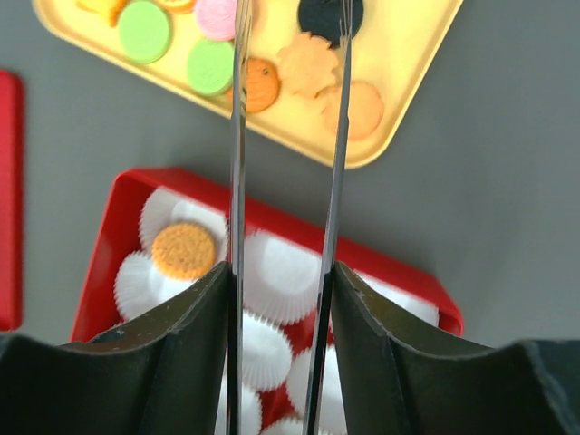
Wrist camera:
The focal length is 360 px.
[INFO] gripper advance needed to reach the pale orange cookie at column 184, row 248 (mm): 79
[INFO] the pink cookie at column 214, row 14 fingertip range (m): 0.207
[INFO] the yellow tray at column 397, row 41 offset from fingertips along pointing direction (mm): 177
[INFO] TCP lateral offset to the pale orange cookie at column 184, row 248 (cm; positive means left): 7.7
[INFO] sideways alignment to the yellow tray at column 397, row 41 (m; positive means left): -0.080
